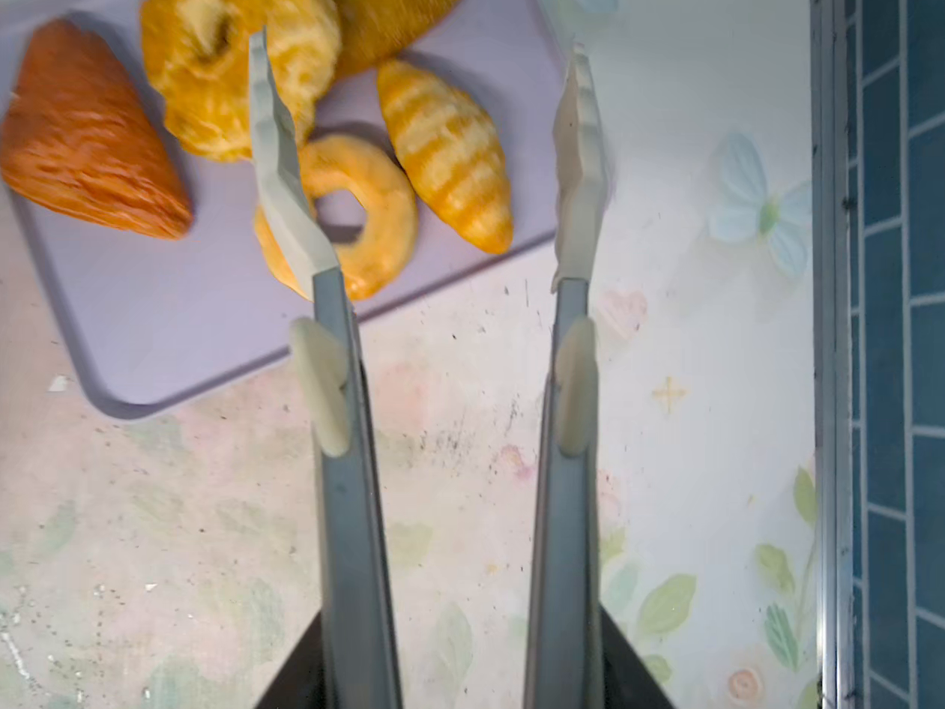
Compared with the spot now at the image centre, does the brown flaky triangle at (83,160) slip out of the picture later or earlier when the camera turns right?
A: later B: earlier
B
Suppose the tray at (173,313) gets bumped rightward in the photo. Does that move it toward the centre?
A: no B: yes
B
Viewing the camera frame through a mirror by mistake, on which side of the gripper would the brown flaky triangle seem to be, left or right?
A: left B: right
B
